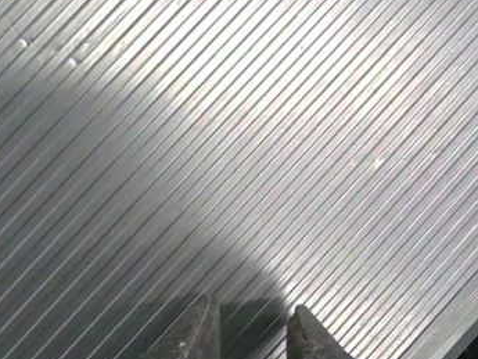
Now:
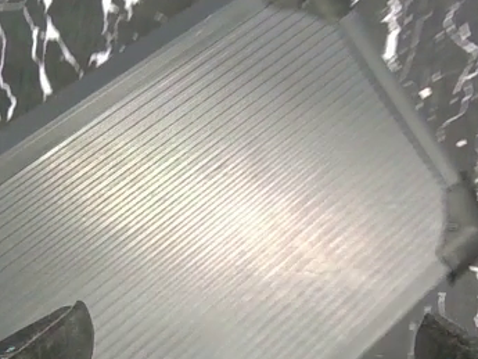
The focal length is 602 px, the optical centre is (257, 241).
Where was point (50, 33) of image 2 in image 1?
out of view
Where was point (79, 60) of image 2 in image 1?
out of view
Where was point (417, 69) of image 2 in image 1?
out of view
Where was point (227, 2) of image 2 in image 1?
out of view
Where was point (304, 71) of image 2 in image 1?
out of view
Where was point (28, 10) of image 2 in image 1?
out of view
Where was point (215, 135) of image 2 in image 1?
out of view
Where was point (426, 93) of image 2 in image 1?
out of view
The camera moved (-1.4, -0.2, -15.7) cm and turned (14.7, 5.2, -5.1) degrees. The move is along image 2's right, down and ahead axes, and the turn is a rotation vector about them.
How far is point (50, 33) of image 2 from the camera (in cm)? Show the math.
Same point in image 1: out of view, so can't triangulate
Depth by eye ≈ 36.4 cm
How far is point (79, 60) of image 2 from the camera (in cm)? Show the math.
Same point in image 1: out of view, so can't triangulate
Depth by eye ≈ 36.9 cm
